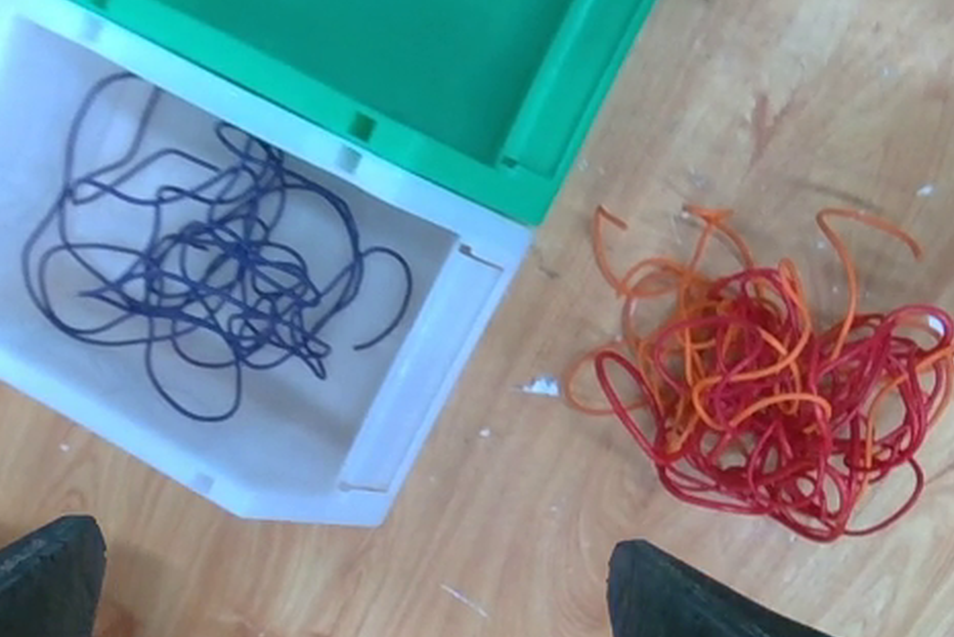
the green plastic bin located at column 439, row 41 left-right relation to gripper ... right
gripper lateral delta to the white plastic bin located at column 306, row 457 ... left: 0.019 metres
